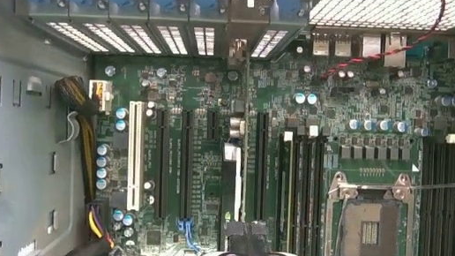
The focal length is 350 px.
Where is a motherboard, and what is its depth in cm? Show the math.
Pixel: (210, 143)
Edge pixels: (96, 164), (422, 161)
Span in pixels = √((422 - 96)² + (164 - 161)²) = 326 px
Physical span ≈ 27.1 cm
Depth = focal length × physical span / span in pixels = 350 × 27.1 / 326 = 29.1 cm
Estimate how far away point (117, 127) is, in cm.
27.5
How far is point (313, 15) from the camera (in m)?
0.23
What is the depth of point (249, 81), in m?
0.29
